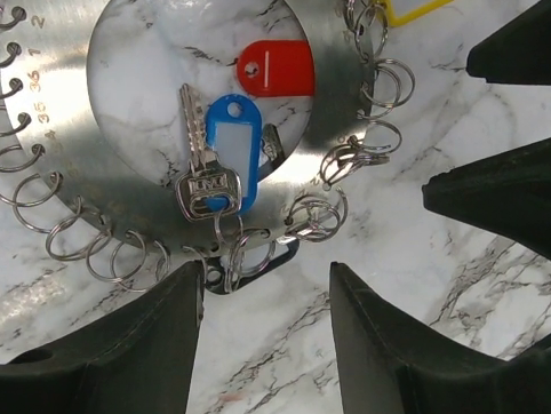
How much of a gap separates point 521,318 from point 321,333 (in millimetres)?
139

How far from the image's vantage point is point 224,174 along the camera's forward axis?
0.182 meters

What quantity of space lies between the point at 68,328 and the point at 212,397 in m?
0.076

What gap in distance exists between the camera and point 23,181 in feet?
0.543

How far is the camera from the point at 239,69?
17.7cm

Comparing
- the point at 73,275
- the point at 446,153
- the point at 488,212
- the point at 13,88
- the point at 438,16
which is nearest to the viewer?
the point at 488,212

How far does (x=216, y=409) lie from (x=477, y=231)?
0.547 feet

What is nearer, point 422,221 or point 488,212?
point 488,212

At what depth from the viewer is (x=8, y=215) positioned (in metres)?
0.167

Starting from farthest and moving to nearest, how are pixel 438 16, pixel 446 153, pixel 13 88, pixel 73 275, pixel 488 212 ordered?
pixel 446 153 → pixel 438 16 → pixel 73 275 → pixel 13 88 → pixel 488 212

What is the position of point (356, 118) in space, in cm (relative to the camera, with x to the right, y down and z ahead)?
(3.5, -3.8, 19.3)

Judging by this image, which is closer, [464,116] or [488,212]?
[488,212]

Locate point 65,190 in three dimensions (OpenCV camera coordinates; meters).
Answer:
(-0.079, -0.006, 0.170)

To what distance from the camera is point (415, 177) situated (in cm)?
22.1

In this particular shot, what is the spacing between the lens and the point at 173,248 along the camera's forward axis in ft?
0.618

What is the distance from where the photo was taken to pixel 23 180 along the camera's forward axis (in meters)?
0.166

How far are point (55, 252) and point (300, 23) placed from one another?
0.433 feet

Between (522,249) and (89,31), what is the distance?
9.82 inches

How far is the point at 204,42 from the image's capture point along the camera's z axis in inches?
6.80

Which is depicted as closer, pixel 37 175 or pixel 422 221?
pixel 37 175

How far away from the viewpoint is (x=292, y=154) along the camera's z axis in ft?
0.634

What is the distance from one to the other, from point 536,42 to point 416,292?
14.0 centimetres

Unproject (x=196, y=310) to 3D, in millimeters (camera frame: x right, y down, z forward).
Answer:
(-24, 31, 135)
